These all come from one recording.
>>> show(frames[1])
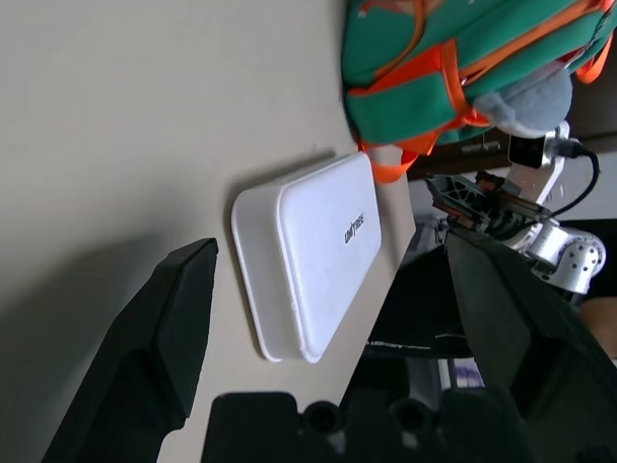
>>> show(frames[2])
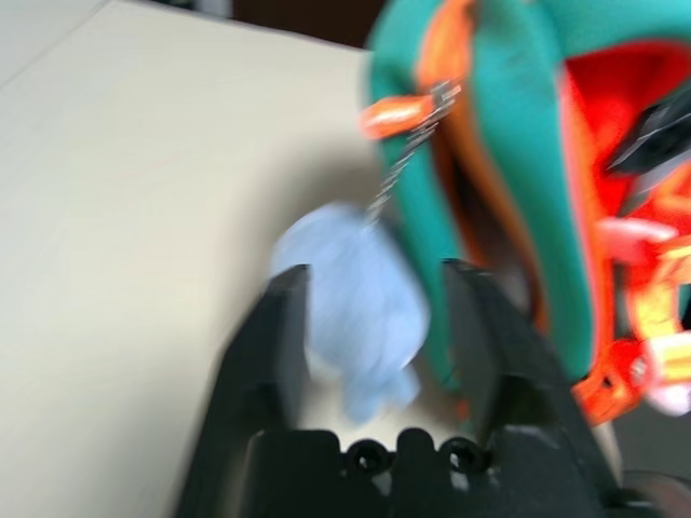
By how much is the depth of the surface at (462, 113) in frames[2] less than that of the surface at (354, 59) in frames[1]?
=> 21.9 centimeters.
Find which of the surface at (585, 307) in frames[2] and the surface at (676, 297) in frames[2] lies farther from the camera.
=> The surface at (676, 297) in frames[2].
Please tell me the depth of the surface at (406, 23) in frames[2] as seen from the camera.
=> 16.8 centimeters.
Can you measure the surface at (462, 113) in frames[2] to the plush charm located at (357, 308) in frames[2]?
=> 8.4 centimeters.
